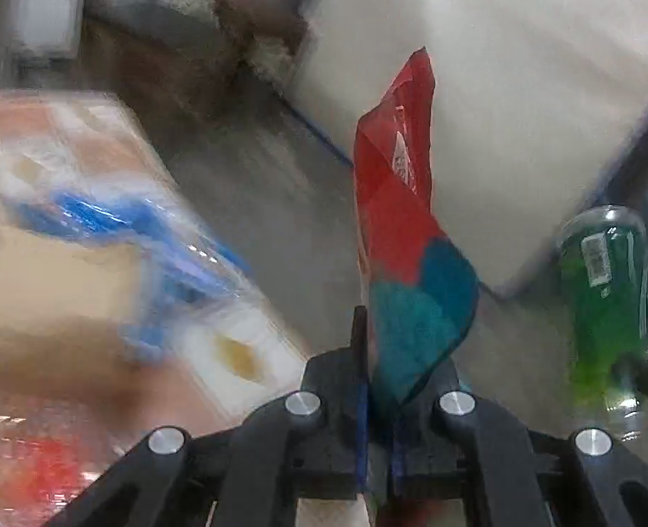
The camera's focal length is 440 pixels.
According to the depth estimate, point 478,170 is 144cm from the camera.
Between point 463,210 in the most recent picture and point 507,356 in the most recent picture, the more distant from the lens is point 463,210 in the most recent picture.
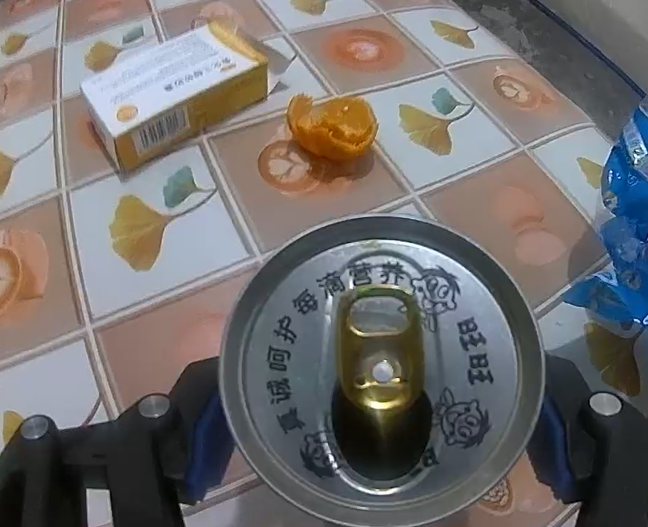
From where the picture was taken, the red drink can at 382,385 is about 8cm away.
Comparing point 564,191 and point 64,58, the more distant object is point 64,58.
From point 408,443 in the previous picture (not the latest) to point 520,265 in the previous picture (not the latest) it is 151cm.
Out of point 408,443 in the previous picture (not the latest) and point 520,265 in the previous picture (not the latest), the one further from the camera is point 520,265 in the previous picture (not the latest).
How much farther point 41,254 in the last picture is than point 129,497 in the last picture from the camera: 16cm.
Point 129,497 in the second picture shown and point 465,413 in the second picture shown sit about 7cm from each other.
